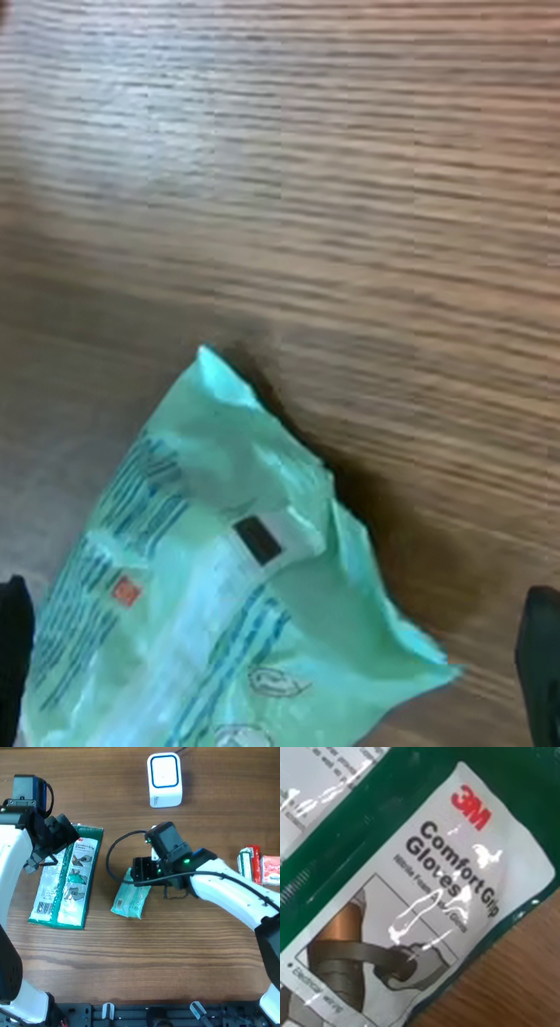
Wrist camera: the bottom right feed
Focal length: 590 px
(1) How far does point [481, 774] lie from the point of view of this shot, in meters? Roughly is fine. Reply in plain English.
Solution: The z-distance from the camera to point [481, 774] is 0.21 meters.
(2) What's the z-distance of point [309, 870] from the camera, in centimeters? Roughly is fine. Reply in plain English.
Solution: The z-distance from the camera to point [309, 870] is 19 centimeters.
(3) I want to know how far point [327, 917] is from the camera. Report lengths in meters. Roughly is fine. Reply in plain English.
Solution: The camera sees point [327, 917] at a depth of 0.19 meters.
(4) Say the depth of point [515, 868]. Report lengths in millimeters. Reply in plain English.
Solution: In this image, the depth of point [515, 868] is roughly 219 millimeters.
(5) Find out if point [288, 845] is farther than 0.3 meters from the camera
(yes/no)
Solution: no
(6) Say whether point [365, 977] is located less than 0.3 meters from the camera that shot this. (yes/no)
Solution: yes
